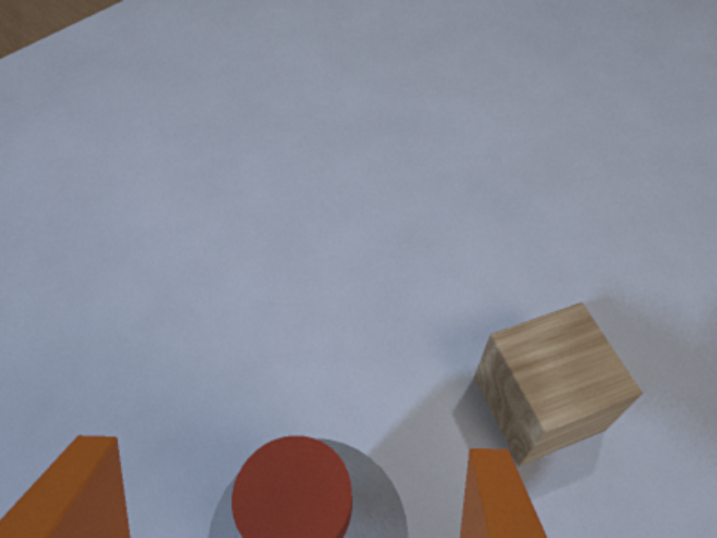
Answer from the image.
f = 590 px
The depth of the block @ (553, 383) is 11.9 inches.
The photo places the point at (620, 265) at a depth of 16.3 inches.
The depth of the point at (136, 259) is 16.5 inches.
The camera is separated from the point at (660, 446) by 13.4 inches.
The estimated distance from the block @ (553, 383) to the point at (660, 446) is 3.8 inches.
